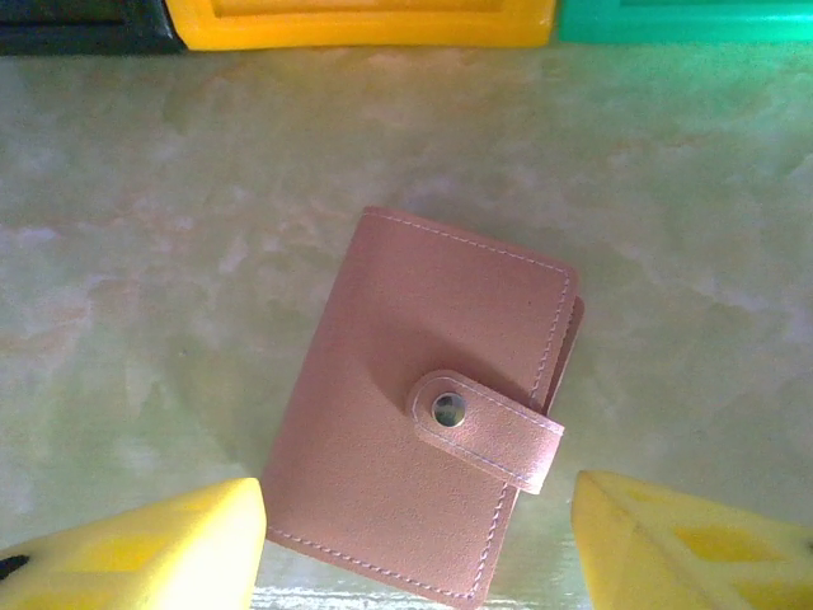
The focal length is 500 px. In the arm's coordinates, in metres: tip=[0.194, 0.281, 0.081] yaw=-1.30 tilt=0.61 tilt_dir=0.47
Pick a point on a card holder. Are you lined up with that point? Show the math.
Card holder: at (419, 407)
Going straight down, the gripper lands at: (444, 458)
Error right in the image ≈ -0.006 m
Error up in the image ≈ 0.016 m
Image right, in the arm's axes = (cos(yaw), sin(yaw)) = (cos(-1.30), sin(-1.30)) = (0.267, -0.964)
Image up, in the arm's axes = (-sin(yaw), cos(yaw)) = (0.964, 0.267)
Move = error right · image right + error up · image up = -0.006 · (0.267, -0.964) + 0.016 · (0.964, 0.267) = (0.014, 0.010) m
New position = tip + move = (0.194, 0.281) + (0.014, 0.010) = (0.208, 0.291) m
Length of the move = √(0.014² + 0.010²) = 0.017 m
Lined up (within 0.02 m)? 0.017 < 0.02, so yes
